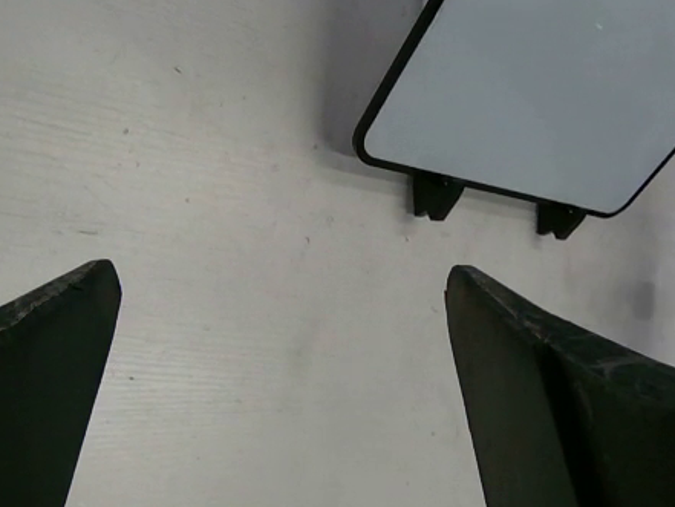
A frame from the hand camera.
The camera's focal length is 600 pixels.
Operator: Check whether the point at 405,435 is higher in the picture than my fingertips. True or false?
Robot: false
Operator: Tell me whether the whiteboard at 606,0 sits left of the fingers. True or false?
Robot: false
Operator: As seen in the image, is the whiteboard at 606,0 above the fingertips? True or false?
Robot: true
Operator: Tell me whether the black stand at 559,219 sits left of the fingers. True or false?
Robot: false
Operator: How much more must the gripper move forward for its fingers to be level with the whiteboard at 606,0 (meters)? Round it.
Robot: 0.23
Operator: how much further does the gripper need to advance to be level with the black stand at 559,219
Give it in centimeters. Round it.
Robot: 21
